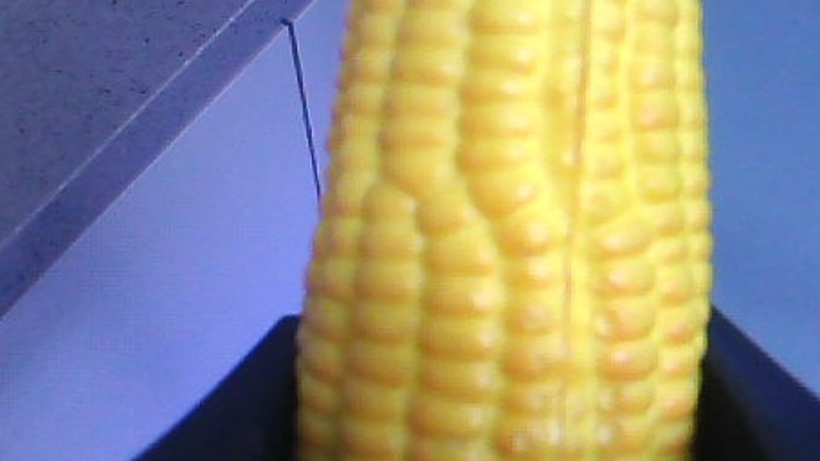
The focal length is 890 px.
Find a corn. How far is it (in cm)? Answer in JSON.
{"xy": [505, 307], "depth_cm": 8.4}
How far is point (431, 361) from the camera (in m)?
0.085
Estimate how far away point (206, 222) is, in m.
0.642
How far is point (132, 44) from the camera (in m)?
0.543
